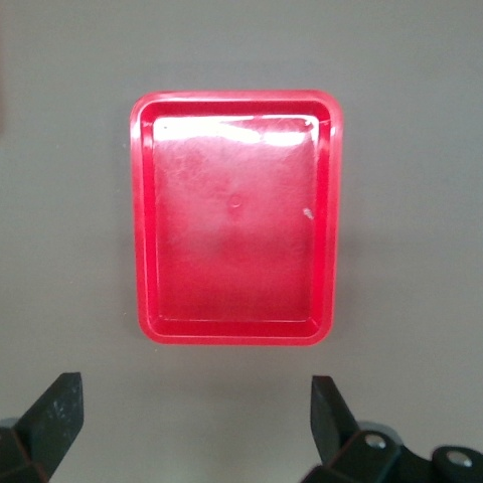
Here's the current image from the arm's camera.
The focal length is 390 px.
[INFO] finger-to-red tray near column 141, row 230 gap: 37.2 centimetres
